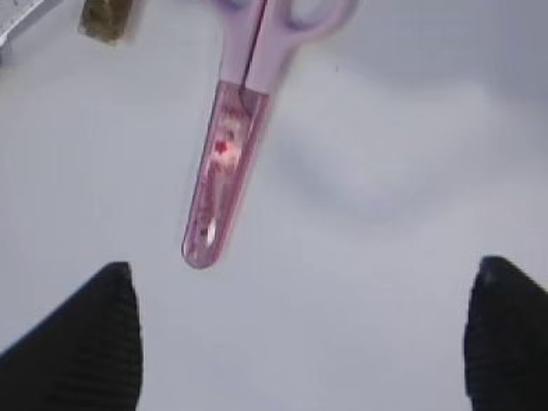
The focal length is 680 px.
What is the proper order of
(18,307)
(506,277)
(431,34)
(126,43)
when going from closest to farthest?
(506,277)
(431,34)
(126,43)
(18,307)

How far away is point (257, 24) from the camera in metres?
0.228

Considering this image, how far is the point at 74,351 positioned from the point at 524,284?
0.216 feet

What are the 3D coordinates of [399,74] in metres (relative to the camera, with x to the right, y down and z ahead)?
(0.041, -0.043, 0.220)

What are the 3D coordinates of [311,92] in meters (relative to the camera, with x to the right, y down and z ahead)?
(0.013, -0.038, 0.230)

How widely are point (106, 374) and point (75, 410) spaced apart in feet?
0.037

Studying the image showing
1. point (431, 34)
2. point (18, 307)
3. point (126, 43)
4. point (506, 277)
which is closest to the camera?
point (506, 277)

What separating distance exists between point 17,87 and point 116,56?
4.3cm

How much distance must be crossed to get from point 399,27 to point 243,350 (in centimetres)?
13.1

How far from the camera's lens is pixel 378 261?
0.239m

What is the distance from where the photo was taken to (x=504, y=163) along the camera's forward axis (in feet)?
0.717

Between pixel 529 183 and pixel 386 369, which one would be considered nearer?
pixel 529 183

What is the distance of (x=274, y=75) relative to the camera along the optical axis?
0.755ft

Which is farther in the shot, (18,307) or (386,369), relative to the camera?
(18,307)

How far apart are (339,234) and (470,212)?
1.79 inches

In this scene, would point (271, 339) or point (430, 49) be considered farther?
point (271, 339)

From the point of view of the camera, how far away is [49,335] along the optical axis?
9.5cm

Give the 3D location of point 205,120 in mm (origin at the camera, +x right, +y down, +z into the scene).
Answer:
(-24, -30, 244)

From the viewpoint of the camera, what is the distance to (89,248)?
0.887 feet

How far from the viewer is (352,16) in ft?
0.721

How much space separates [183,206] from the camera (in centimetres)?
25.5

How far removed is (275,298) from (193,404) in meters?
0.056

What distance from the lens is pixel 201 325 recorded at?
26.5 cm
